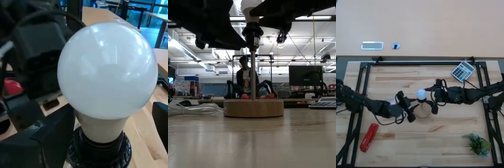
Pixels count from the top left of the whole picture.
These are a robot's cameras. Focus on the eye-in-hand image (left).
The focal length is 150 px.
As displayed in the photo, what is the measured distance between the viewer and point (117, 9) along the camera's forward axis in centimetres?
338.8

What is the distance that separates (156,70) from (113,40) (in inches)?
1.18

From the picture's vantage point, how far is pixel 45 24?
0.471ft

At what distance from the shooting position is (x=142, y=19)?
12.968 feet

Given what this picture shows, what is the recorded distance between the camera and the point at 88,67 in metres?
0.08

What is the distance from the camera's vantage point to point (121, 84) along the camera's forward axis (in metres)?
0.07

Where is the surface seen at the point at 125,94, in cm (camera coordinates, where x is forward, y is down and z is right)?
(7.5, 0.5, 2.1)

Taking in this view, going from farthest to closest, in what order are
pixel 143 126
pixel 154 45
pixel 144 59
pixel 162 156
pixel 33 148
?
pixel 154 45 → pixel 143 126 → pixel 162 156 → pixel 144 59 → pixel 33 148

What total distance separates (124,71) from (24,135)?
0.05 m

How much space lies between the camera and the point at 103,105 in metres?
0.08

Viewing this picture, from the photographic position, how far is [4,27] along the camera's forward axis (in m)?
0.18

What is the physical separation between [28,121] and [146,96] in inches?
5.20

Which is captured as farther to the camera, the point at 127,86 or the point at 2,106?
the point at 2,106

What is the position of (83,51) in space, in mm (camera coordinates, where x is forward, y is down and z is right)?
(78, -17, 0)

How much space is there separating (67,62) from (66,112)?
28 millimetres

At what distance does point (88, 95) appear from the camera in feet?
0.26
